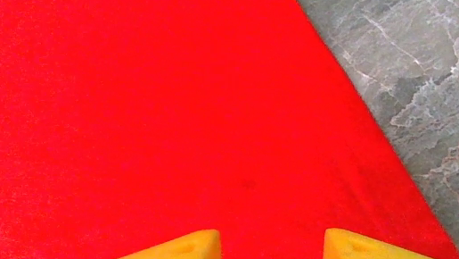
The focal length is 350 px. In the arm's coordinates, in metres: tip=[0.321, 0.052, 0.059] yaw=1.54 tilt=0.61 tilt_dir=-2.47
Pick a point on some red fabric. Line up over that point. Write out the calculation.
Red fabric: pixel (167, 99)
Where the gripper would land: (318, 207)
Gap right in the picture ≈ -0.069 m
Gap up in the picture ≈ 0.042 m
Picture right, in the arm's axes = (cos(yaw), sin(yaw)) = (cos(1.54), sin(1.54)) = (0.031, 1.000)
Picture up, in the arm's axes = (-sin(yaw), cos(yaw)) = (-1.000, 0.031)
Move = gap right × picture right + gap up × picture up = -0.069 × (0.031, 1.000) + 0.042 × (-1.000, 0.031) = (-0.044, -0.068) m
Goal = tip + move = (0.321, 0.052) + (-0.044, -0.068) = (0.277, -0.016) m
Length of the move = √((-0.044)² + (-0.068)²) = 0.081 m
Lined up before the move (within 0.02 m)? 0.081 ≥ 0.02, so no
